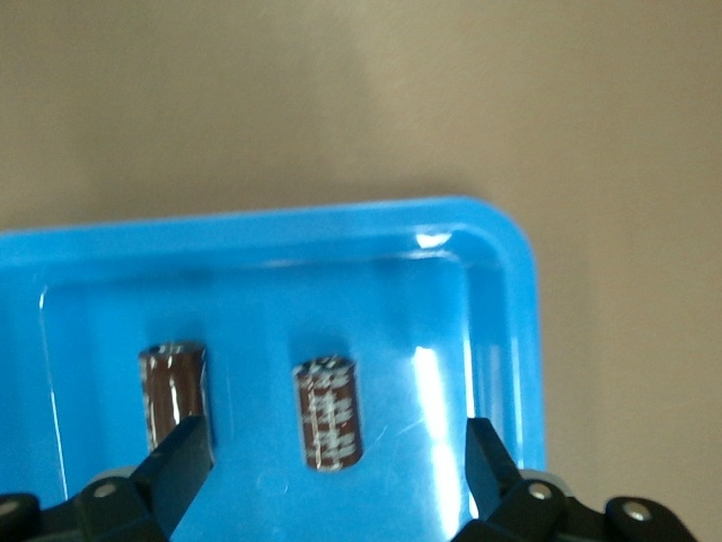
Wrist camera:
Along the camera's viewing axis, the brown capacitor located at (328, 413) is 20.0 cm out.
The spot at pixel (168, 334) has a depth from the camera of 21.9 cm.
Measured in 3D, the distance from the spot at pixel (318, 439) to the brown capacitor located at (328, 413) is 1.4 cm.
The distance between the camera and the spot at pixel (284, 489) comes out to 22.7 cm.
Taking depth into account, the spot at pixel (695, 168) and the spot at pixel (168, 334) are 28.0 cm apart.
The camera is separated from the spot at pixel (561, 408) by 22.9 cm.
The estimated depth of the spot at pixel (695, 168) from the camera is 22.1 cm.
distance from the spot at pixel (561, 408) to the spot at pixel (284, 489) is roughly 15.1 cm
